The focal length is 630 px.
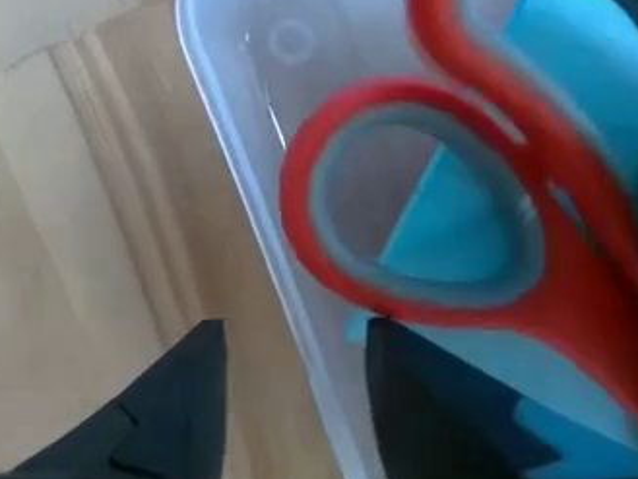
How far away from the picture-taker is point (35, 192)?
0.127 m

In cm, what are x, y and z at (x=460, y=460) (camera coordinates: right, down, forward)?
(1.6, 2.5, 7.4)

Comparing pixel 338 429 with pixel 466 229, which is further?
pixel 338 429

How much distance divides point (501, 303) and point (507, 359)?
1.2 cm

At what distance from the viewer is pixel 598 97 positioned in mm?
104

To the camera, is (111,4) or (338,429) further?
(338,429)

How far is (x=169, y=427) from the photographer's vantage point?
66 mm

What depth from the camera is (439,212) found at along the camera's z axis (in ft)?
0.379

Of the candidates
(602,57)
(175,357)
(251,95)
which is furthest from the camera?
(251,95)

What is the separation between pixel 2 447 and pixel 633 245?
0.131 meters

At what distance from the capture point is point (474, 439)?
70mm

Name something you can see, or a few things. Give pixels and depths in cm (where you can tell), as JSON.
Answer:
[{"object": "red-handled scissors", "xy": [489, 158], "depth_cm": 10.8}, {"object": "clear wall", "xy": [286, 266]}]

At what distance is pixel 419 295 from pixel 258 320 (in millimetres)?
42

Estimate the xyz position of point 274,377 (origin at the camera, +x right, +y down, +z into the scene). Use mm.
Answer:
(-10, 31, 140)

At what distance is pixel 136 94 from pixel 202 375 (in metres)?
0.071

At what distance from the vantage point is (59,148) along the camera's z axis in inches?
4.98

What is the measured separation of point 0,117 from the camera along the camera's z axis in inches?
4.89

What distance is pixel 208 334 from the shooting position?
9.5 cm
